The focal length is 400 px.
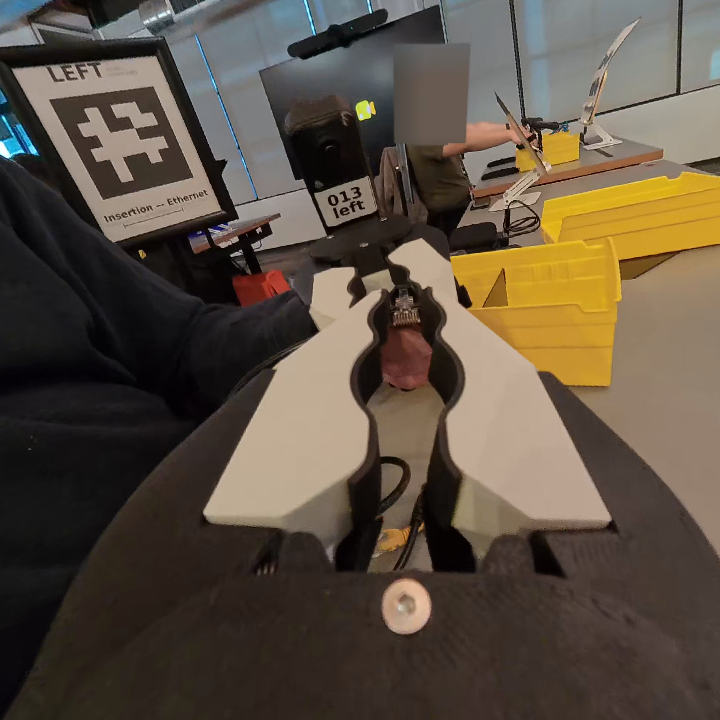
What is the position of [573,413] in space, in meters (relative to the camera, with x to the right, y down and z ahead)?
(0.045, 0.011, 0.080)

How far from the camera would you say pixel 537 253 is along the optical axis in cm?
52.8

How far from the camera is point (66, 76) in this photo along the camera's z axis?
64.8 centimetres

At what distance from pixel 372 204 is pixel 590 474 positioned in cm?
25.4

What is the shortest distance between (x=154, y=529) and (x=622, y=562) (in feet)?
0.230

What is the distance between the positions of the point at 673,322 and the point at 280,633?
0.577 meters

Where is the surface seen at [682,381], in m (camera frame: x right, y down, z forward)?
(0.322, 0.021, 0.365)

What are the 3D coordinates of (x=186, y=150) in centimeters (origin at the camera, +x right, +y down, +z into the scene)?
(-30.9, -38.8, 75.3)

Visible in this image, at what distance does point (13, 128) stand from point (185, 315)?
648.0 cm

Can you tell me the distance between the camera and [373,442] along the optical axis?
3.06 inches

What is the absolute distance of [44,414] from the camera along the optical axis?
0.322m

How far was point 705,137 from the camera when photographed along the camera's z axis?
11.991ft

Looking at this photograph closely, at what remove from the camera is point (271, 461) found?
0.250ft

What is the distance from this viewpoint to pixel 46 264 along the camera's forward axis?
368 millimetres

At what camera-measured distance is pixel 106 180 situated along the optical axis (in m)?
0.710

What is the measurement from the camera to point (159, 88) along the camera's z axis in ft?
2.317
